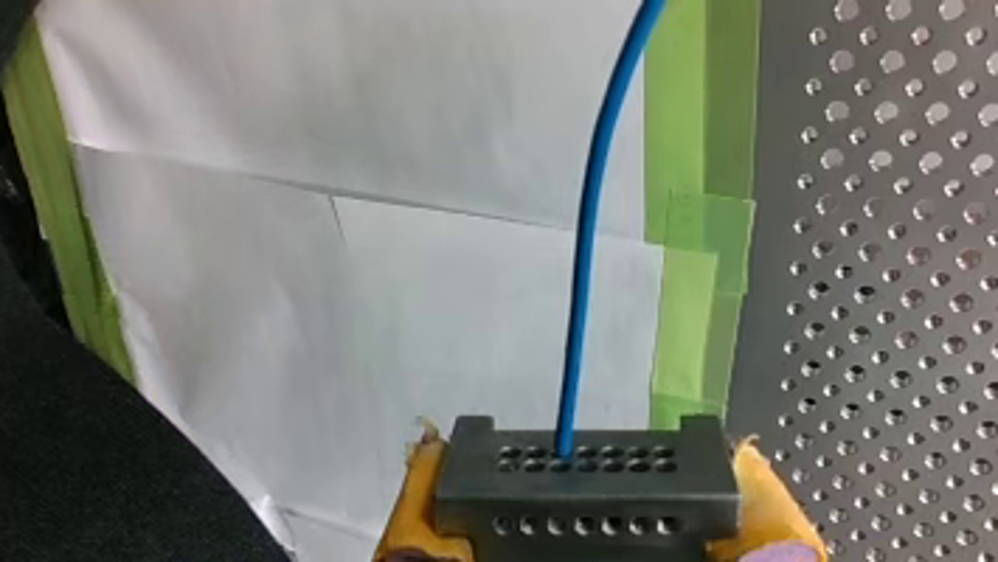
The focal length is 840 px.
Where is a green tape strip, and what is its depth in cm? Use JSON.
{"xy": [26, 85], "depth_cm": 52.4}
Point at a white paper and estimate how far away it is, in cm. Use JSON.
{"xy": [403, 102], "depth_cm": 43.8}
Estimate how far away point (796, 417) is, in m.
0.423
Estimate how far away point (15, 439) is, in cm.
53.4
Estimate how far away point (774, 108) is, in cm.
37.0
